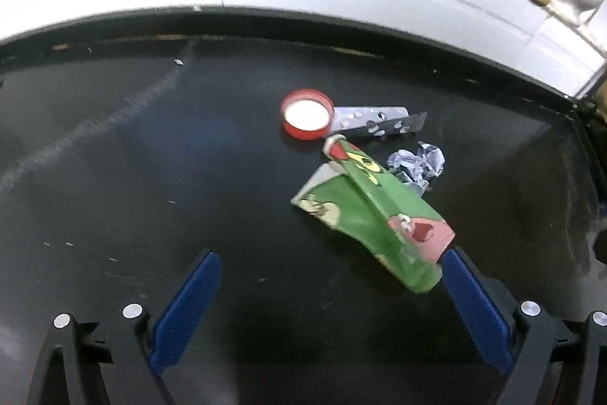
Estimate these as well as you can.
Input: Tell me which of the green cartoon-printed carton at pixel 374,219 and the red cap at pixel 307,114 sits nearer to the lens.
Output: The green cartoon-printed carton is in front.
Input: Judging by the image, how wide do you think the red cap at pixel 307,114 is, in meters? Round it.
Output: About 0.05 meters, judging by the image.
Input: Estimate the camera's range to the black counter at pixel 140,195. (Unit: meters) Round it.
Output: Close to 0.21 meters.
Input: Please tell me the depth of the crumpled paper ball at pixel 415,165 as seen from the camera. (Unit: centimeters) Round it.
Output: Roughly 25 centimeters.
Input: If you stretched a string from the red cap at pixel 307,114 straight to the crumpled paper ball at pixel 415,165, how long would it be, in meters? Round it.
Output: ~0.11 meters
